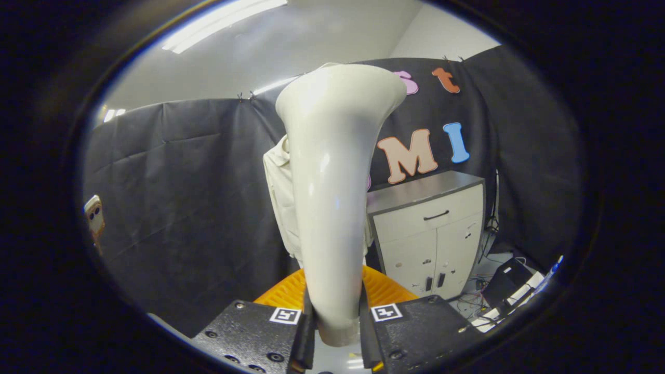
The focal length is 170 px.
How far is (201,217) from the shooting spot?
583mm

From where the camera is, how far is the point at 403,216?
0.608 meters

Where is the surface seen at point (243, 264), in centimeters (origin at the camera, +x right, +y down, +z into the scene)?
(-46.5, 40.2, 68.8)

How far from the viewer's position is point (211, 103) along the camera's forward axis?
665mm

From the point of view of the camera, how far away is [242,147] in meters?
0.860

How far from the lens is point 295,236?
744mm

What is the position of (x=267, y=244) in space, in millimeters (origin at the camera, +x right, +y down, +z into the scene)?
(-372, 312, 816)

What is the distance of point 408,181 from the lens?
98.3 cm

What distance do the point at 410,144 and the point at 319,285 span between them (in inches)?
40.97

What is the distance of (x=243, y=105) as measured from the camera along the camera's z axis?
90.6 cm

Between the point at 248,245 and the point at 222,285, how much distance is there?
289mm

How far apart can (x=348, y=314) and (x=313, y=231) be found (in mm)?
65

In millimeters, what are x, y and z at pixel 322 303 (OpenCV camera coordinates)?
(-8, 72, 78)

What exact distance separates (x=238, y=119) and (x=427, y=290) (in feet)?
5.397

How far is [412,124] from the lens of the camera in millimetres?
895

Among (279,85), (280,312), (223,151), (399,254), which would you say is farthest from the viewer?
(279,85)

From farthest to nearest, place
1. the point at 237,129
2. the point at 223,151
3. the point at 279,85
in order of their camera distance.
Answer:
the point at 279,85 → the point at 237,129 → the point at 223,151

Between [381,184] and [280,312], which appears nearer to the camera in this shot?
[280,312]

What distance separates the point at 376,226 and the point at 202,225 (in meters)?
0.763

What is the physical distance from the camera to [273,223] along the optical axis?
87.4 centimetres

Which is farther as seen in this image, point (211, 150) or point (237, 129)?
point (237, 129)

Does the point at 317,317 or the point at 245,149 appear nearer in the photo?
the point at 317,317

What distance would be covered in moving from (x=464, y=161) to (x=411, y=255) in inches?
31.38
